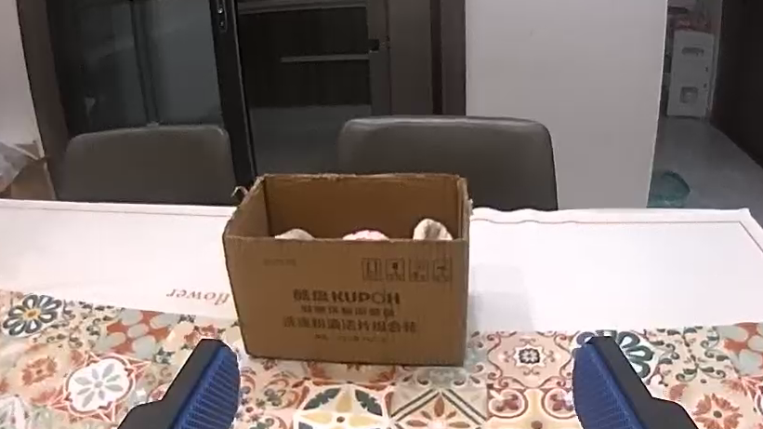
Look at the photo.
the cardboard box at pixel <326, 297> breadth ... 23 centimeters
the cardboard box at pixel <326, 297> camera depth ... 54 centimeters
